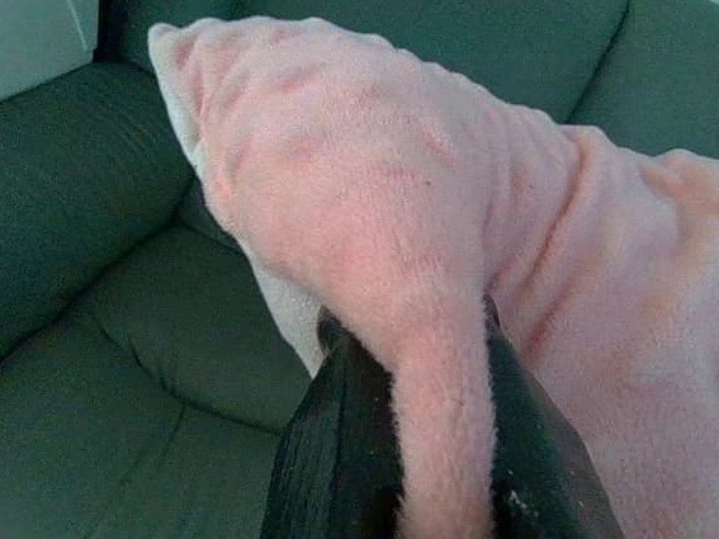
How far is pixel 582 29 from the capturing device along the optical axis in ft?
1.965

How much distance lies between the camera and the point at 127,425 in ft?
1.472

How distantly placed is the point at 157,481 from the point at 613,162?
1.365ft

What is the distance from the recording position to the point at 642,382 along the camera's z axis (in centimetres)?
9.3

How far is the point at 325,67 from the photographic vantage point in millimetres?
101

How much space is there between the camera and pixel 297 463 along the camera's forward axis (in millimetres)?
63

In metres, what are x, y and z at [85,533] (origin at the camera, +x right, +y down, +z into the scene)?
(-0.200, 0.194, 0.377)

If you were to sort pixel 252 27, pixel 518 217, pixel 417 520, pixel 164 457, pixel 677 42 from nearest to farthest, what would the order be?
pixel 417 520, pixel 518 217, pixel 252 27, pixel 164 457, pixel 677 42

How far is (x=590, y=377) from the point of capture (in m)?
0.096

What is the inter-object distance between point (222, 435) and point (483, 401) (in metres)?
0.456

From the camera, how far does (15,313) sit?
0.477 meters

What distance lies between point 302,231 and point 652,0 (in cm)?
70.8

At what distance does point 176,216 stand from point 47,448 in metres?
0.346

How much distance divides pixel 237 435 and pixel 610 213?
427 mm

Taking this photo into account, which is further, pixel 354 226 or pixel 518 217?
pixel 518 217

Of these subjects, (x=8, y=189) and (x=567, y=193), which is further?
(x=8, y=189)

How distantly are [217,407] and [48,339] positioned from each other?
0.168 meters

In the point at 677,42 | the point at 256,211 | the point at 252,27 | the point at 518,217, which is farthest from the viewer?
the point at 677,42

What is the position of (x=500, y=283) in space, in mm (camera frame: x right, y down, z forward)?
(30, 3, 108)

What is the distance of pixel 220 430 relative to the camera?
1.559ft

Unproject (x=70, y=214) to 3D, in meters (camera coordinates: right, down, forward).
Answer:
(-0.294, -0.055, 0.531)

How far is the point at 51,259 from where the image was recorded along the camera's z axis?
511mm

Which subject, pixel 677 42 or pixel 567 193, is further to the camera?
pixel 677 42
